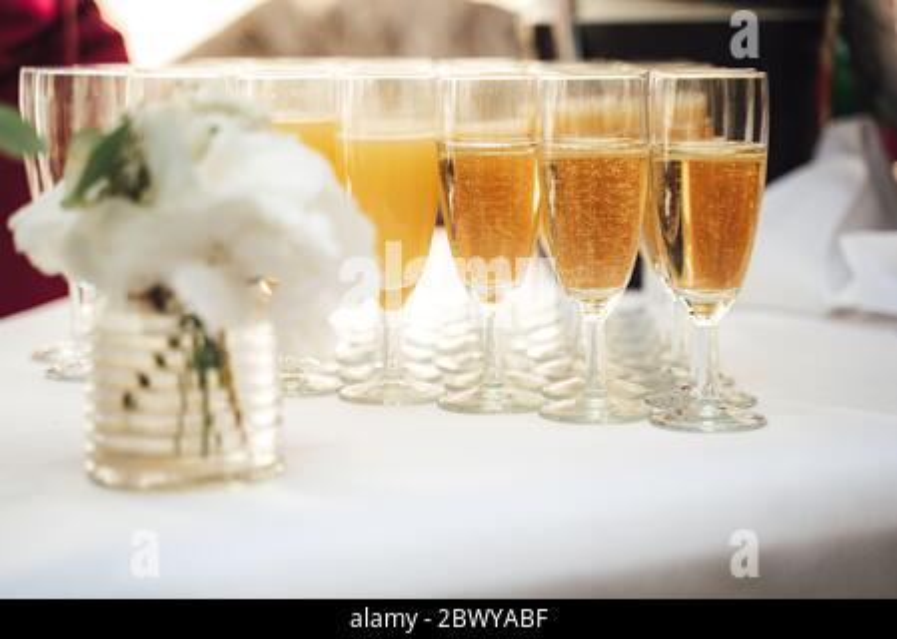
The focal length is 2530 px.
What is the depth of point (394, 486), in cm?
108.6
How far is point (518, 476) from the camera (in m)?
1.10
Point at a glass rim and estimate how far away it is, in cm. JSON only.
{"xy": [180, 72], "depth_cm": 126.7}
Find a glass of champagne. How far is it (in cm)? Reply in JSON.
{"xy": [706, 220], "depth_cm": 123.0}
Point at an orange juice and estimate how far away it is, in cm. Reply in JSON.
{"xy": [396, 204], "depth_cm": 129.4}
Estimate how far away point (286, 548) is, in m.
1.02
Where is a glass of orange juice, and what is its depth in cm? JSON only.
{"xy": [392, 198], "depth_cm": 129.3}
